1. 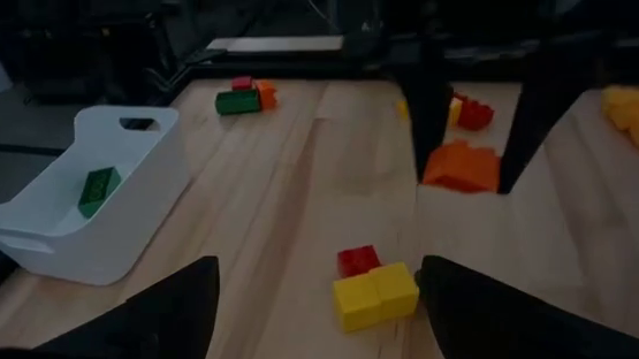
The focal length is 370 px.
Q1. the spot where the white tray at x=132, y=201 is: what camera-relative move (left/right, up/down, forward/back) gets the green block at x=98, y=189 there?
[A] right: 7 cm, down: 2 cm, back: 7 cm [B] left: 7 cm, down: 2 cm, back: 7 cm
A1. A

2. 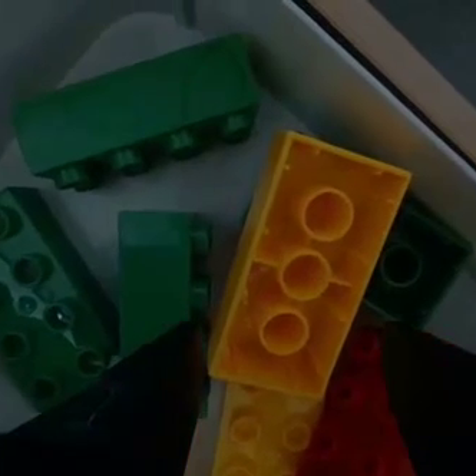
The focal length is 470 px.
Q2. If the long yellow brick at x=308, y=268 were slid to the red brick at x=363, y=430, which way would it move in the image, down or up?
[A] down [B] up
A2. A

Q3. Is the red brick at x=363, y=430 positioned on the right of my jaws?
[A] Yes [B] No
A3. A

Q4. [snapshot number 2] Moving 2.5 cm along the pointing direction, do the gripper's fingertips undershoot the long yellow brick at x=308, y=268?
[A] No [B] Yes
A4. A

